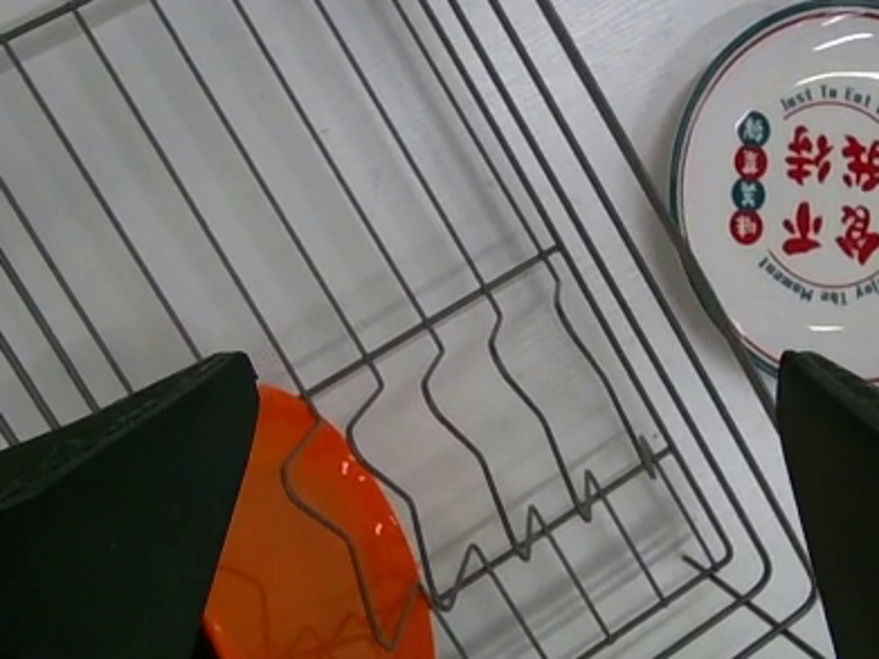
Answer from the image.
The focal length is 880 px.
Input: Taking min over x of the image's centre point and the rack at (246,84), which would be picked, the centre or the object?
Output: the object
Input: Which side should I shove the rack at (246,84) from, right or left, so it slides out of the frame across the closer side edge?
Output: right
